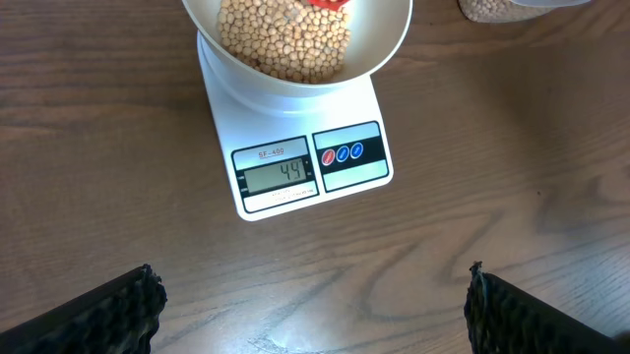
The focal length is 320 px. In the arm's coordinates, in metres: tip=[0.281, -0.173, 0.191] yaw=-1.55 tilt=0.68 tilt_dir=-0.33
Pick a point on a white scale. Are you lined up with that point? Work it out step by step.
White scale: pixel (307, 156)
Spot straight below the gripper: (256, 252)
Gap right in the picture ≈ 0.040 m
Gap up in the picture ≈ 0.084 m
Picture right, in the arm's axes = (cos(yaw), sin(yaw)) = (cos(-1.55), sin(-1.55)) = (0.021, -1.000)
Picture up, in the arm's axes = (-sin(yaw), cos(yaw)) = (1.000, 0.021)
Move = gap right · picture right + gap up · picture up = 0.040 · (0.021, -1.000) + 0.084 · (1.000, 0.021) = (0.085, -0.038) m
New position = tip + move = (0.281, -0.173) + (0.085, -0.038) = (0.366, -0.211) m
Distance to move = √(0.085² + (-0.038)²) = 0.093 m
Lined up (within 0.02 m)? 0.093 ≥ 0.02, so no
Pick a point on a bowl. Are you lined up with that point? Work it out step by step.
Bowl: pixel (381, 16)
Spot straight below the gripper: (256, 252)
Gap right in the picture ≈ 0.084 m
Gap up in the picture ≈ 0.189 m
Picture right, in the arm's axes = (cos(yaw), sin(yaw)) = (cos(-1.55), sin(-1.55)) = (0.021, -1.000)
Picture up, in the arm's axes = (-sin(yaw), cos(yaw)) = (1.000, 0.021)
Move = gap right · picture right + gap up · picture up = 0.084 · (0.021, -1.000) + 0.189 · (1.000, 0.021) = (0.191, -0.080) m
New position = tip + move = (0.281, -0.173) + (0.191, -0.080) = (0.472, -0.253) m
Distance to move = √(0.191² + (-0.080)²) = 0.207 m
Lined up (within 0.02 m)? 0.207 ≥ 0.02, so no
